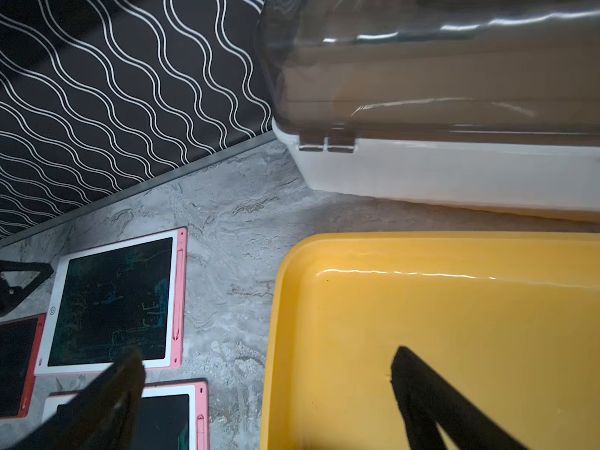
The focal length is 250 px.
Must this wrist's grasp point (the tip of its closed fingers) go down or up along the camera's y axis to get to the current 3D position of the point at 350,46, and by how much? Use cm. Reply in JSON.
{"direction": "up", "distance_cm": 15.8}

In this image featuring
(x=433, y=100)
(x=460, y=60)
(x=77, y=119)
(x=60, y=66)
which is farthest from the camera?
(x=77, y=119)

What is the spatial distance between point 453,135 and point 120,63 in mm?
392

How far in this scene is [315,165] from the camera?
0.935 ft

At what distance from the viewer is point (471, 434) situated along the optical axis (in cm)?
7.0

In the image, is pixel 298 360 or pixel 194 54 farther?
pixel 194 54

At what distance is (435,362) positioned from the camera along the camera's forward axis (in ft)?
0.90

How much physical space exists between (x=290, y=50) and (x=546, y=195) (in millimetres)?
255

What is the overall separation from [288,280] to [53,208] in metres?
0.55

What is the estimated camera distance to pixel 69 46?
27.8cm

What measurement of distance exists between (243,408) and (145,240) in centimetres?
29.0

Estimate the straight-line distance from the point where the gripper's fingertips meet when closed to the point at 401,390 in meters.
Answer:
0.05

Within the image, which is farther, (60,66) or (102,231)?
(102,231)

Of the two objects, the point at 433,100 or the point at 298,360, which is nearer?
the point at 433,100

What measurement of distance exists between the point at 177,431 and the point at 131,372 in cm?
30.9

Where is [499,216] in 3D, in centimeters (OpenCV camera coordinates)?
(22.2, -1.0, 31.2)

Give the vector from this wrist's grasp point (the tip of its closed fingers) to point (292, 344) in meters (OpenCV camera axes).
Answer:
(0.000, 0.077, 0.193)

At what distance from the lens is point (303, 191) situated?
37.5cm

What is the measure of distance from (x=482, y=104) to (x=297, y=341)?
0.27 m

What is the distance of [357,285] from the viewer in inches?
12.37

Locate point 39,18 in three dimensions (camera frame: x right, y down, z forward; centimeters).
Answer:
(-29.9, -22.2, 25.3)

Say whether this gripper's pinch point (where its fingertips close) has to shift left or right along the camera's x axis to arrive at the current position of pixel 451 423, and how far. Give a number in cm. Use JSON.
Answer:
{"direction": "right", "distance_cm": 5.2}

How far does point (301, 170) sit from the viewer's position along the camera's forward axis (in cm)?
30.5

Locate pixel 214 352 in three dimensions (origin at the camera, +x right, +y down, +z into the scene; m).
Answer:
(-0.114, 0.157, 0.324)

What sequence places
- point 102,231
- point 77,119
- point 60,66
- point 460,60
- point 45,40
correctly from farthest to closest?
point 102,231 > point 77,119 > point 60,66 > point 45,40 > point 460,60

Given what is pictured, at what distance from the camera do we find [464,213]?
0.32 metres

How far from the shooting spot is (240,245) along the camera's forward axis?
36.9cm
